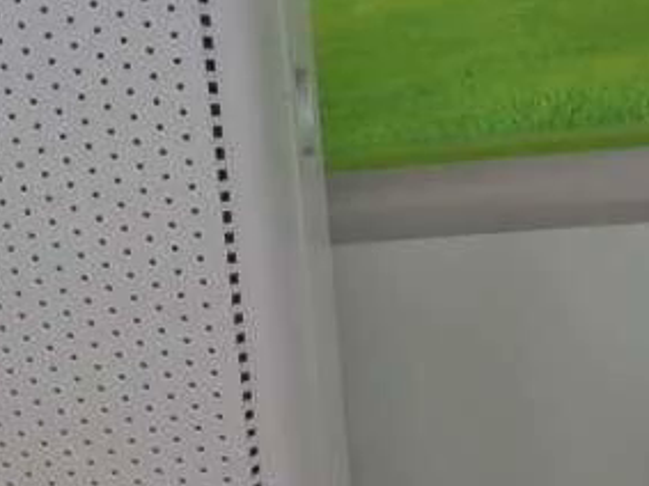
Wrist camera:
### How far away from the viewer does the spot at pixel column 551, row 482 sit in mm?
1113

### How far away from the viewer does the spot at pixel column 416, row 413 sit in mm?
1127

### How far away from the viewer does the spot at pixel column 517, row 214 sit in mm?
1078

